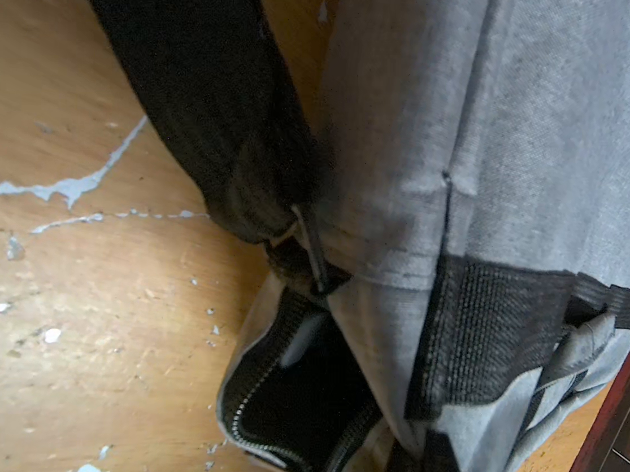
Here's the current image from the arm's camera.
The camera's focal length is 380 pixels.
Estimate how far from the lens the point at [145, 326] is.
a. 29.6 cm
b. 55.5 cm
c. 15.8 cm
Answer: c
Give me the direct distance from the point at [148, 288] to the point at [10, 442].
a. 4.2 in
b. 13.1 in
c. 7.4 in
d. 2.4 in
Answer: d
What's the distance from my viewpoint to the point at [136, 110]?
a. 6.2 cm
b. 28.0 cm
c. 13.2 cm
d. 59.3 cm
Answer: c
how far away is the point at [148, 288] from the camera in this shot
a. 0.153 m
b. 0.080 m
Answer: a
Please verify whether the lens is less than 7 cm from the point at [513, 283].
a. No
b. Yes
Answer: a
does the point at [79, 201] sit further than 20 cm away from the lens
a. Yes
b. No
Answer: b
